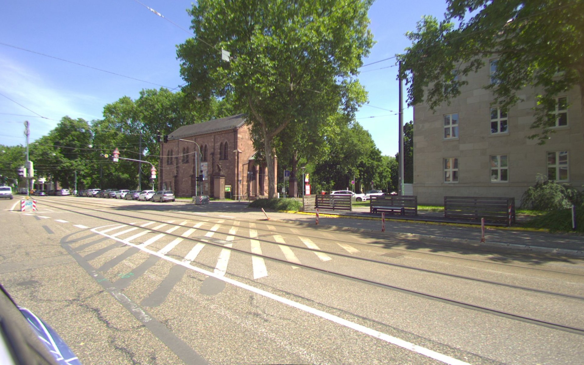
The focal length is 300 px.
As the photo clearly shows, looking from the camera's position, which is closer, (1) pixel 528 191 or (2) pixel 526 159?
(1) pixel 528 191

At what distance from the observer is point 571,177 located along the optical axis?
63.6ft

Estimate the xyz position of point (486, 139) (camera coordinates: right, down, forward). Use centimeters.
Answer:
(1487, -308, 2267)

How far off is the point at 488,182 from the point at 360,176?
138 ft

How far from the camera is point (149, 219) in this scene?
1361 cm

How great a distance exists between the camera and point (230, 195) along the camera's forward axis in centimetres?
4128

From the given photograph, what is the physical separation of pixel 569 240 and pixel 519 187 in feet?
47.9

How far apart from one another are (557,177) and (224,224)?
71.9ft

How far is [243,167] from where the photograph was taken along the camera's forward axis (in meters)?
42.0

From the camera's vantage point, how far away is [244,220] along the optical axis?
13.2m

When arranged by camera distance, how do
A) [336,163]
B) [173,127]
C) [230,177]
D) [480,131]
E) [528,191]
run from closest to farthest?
[528,191] < [480,131] < [230,177] < [173,127] < [336,163]

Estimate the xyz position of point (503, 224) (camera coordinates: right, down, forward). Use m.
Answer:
(9.44, 1.80, 13.23)

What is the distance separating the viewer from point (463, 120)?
23.8 m

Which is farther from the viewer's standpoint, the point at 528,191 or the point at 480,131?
the point at 480,131

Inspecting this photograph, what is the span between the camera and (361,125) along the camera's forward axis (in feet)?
186

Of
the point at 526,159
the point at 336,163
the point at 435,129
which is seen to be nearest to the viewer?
the point at 526,159

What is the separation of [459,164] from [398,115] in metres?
11.2

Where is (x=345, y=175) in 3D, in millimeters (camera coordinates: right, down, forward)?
(13374, -1283, 69850)

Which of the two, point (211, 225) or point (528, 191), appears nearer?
point (211, 225)

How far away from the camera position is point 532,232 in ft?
35.4

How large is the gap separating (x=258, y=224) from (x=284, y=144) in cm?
2117

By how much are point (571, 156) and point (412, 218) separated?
41.0ft

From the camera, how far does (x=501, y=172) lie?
2688cm
